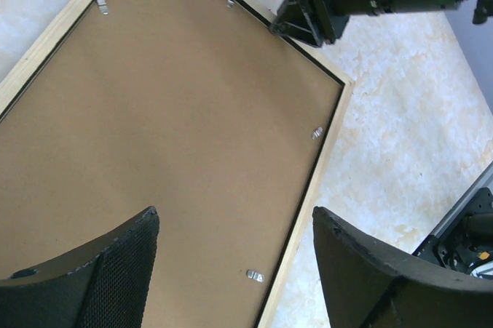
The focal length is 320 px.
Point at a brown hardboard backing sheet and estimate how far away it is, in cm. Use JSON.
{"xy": [170, 112], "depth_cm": 34.6}
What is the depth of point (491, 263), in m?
0.537
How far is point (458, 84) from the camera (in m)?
0.603
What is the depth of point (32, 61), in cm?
29.3
